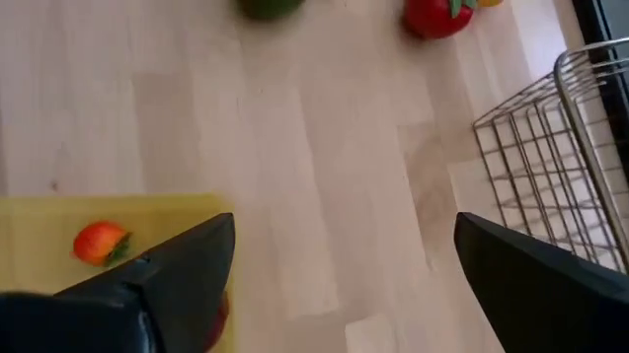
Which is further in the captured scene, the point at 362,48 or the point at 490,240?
the point at 362,48

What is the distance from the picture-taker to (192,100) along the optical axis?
28.4 centimetres

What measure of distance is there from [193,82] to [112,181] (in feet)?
0.355

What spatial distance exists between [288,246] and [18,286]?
8.04 inches

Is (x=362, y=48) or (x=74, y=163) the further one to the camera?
(x=362, y=48)

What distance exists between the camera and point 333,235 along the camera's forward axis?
0.298 metres

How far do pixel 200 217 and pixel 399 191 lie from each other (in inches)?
7.34

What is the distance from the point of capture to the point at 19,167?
248 millimetres

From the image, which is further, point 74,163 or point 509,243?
point 74,163

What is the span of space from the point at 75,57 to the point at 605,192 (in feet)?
1.354

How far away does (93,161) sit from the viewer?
260mm

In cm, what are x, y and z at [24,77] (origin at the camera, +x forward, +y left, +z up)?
(25.7, 23.4, 8.0)

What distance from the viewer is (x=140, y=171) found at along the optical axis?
268 mm

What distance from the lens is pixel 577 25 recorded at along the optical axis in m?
0.404

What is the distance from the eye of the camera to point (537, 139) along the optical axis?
0.363 meters

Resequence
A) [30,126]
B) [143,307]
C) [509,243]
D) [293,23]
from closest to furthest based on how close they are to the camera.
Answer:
[143,307]
[509,243]
[30,126]
[293,23]

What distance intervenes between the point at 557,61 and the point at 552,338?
229mm

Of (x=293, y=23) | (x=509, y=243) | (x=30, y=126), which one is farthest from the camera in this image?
(x=293, y=23)

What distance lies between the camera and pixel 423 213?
0.323 m

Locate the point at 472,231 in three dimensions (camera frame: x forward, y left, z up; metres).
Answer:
(0.100, -0.049, -0.017)

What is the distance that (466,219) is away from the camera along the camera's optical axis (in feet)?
0.345

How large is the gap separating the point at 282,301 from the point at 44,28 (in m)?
0.305

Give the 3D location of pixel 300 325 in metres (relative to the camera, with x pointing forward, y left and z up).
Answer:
(0.282, 0.012, -0.131)
